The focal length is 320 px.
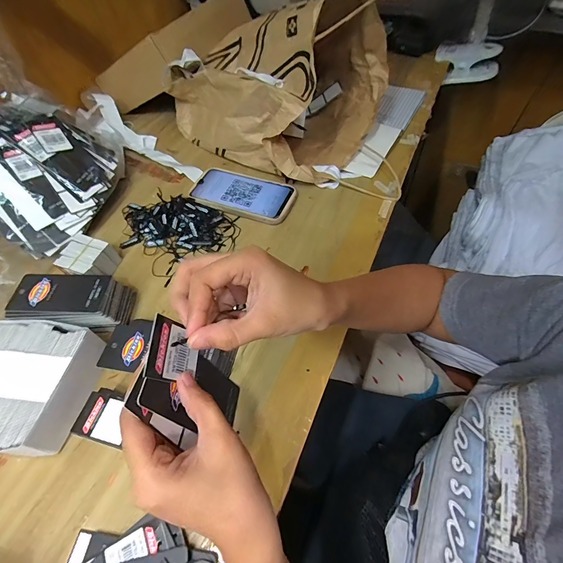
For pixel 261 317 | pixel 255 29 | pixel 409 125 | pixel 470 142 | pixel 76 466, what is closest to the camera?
pixel 261 317

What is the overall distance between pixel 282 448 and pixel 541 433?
0.201m

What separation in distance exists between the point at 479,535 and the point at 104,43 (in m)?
0.886

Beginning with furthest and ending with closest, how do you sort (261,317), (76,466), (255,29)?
(255,29)
(76,466)
(261,317)

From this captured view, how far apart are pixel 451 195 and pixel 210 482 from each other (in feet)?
4.410

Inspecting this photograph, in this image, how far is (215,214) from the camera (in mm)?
471

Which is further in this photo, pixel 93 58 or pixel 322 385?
pixel 93 58

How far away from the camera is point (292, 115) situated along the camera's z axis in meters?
0.406

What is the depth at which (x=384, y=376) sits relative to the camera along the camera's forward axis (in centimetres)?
57.9

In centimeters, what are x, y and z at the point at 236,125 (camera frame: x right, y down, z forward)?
(-6.8, -23.7, 48.1)

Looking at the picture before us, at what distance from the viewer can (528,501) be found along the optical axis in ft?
0.624

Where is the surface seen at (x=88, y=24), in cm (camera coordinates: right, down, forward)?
(-35.4, -47.2, 57.8)

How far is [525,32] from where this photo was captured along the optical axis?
2.194 ft

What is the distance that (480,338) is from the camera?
0.291m

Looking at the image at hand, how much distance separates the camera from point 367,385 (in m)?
0.576

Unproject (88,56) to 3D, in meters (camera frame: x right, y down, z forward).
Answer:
(-0.363, -0.422, 0.592)

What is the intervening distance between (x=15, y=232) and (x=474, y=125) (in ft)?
3.655

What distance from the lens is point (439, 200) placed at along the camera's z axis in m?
1.265

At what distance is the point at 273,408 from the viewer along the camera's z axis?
1.052 ft

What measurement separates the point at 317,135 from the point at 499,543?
1.844 ft

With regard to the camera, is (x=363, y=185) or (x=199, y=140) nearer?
(x=363, y=185)

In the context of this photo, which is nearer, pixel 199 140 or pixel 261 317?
pixel 261 317

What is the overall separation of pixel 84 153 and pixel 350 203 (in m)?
0.400
